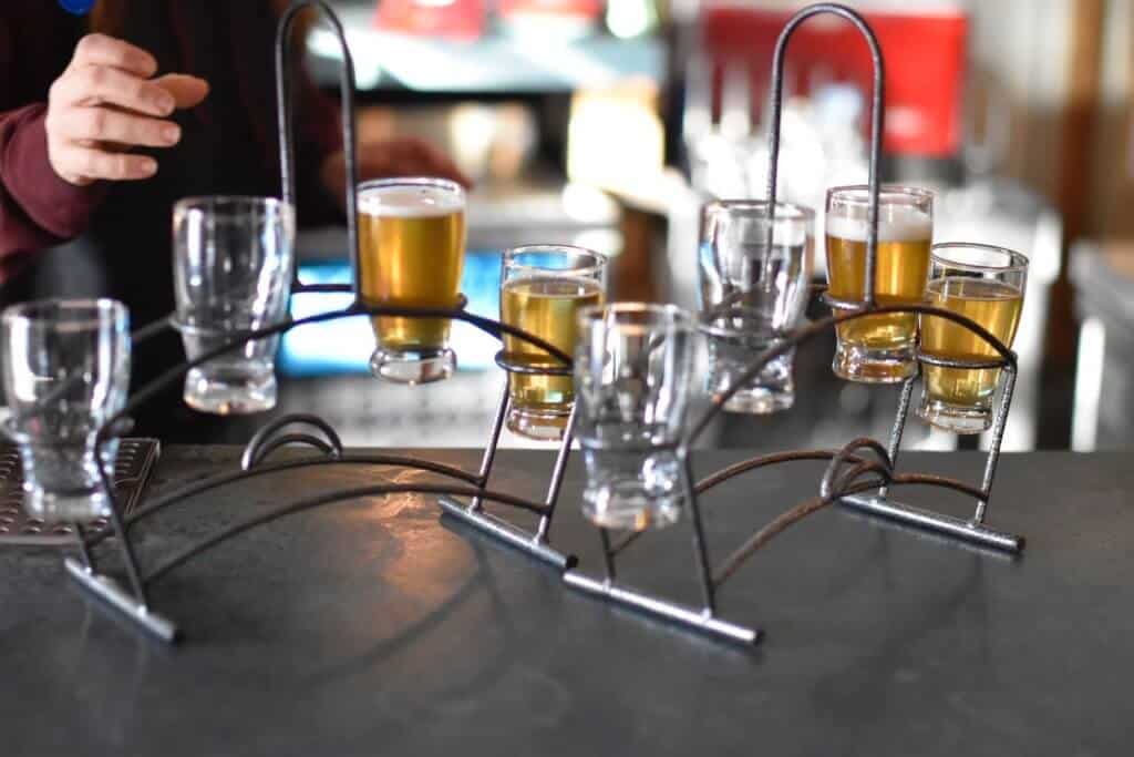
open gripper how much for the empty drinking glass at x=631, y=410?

Something like 49 mm.

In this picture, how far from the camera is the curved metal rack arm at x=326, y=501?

Roughly 1139 mm.

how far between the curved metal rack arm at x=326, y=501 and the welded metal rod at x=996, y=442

They're about 368 mm apart.

